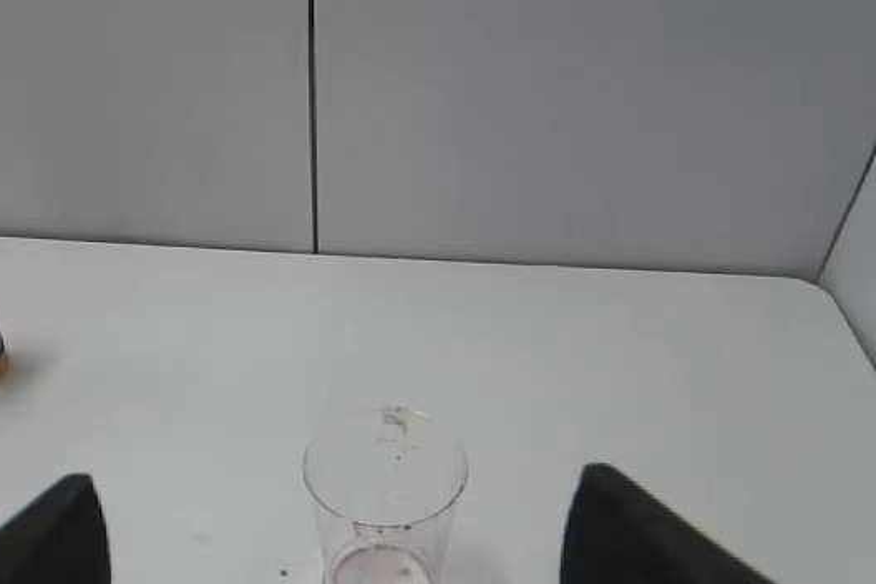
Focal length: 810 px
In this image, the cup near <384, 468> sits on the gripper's right.
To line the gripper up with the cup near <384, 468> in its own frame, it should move 2.6 cm to the right and 13.9 cm down.
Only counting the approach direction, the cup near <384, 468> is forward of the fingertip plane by 24.6 cm.
